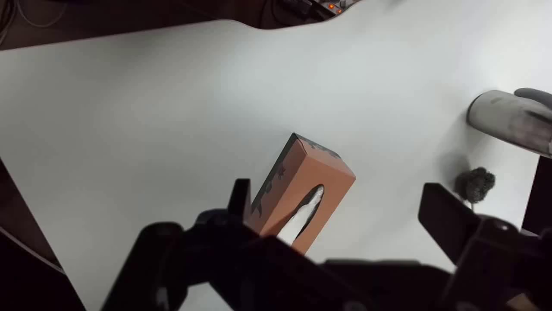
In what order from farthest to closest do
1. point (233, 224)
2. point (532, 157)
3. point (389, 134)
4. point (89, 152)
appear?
point (532, 157) > point (389, 134) > point (89, 152) > point (233, 224)

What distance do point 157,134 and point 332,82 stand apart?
369mm

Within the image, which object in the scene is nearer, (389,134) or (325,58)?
(325,58)

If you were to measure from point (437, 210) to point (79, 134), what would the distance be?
0.648 meters

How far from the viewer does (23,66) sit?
541mm

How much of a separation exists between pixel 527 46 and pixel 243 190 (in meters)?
0.823

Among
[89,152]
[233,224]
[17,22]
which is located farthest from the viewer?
[89,152]

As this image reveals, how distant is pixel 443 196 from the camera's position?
0.461 ft

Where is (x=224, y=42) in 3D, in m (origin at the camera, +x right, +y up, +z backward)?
(-0.098, 0.211, -0.582)

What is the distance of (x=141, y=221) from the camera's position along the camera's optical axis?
706mm

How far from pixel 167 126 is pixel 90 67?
165 mm

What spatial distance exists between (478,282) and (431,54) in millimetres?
686

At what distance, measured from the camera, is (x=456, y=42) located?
0.659m

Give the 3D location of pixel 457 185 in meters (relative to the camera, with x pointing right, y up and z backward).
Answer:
(0.465, -0.072, -0.819)

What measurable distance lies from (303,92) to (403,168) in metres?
0.323

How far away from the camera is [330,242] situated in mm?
824

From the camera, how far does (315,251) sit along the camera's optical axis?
2.721 ft

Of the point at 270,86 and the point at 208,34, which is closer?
the point at 208,34

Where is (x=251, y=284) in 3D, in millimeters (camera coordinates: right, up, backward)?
(-8, -39, -97)

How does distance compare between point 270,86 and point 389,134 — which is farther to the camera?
point 389,134

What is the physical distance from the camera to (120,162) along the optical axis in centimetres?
64.1

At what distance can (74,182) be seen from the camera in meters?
0.642

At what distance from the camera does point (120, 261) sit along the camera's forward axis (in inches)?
29.18
